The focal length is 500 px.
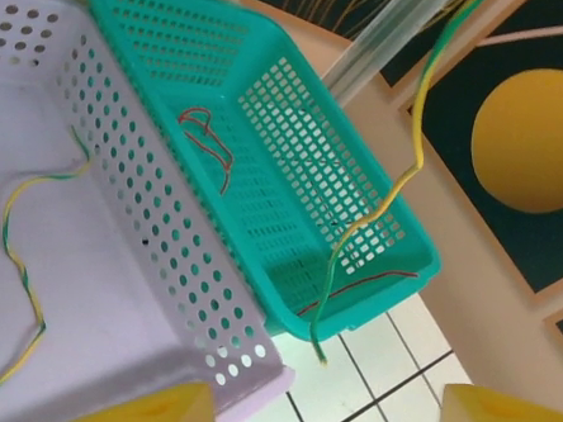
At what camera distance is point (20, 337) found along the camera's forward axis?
0.309 m

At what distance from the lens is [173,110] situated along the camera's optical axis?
1.768 ft

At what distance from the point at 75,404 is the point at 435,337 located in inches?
17.34

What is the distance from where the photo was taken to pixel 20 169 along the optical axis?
1.246ft

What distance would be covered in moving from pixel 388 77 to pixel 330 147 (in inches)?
9.62

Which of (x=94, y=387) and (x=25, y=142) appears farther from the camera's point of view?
(x=25, y=142)

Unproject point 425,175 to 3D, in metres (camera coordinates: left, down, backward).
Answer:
(-0.205, -0.050, -0.702)

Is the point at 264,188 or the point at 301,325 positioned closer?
the point at 301,325

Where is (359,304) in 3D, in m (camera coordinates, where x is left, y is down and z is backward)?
(-0.058, 0.069, -0.364)

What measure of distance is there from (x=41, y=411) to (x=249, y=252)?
14.8 cm

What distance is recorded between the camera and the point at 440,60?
2.246 feet

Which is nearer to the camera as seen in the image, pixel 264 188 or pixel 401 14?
pixel 264 188

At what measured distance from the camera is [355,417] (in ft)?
1.457

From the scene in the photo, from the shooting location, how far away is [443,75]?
0.682m

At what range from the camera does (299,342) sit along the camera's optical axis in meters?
0.456

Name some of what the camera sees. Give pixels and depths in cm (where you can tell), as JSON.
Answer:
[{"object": "teal basket", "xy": [284, 108], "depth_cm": 58.4}, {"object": "hanging cable", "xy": [417, 129]}]

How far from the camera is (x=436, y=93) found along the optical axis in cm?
69.0

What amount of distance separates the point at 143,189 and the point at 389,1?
0.480 meters
